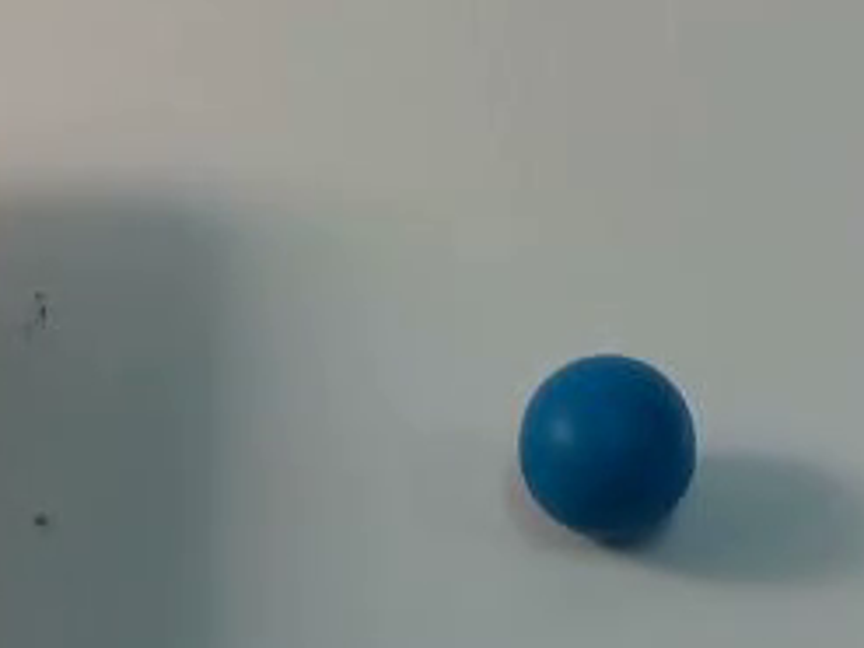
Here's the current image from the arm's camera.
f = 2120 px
**Question:** Before the grasp: does the blue ball at pixel (603,443) fit within a 2.5 cm grip aperture? True or false?
**Answer:** false

